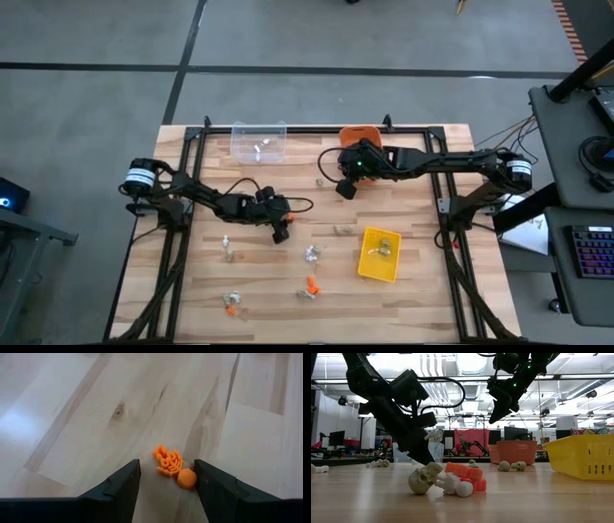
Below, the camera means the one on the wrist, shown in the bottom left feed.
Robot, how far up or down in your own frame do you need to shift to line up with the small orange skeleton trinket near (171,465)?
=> Up by 0.3 centimeters.
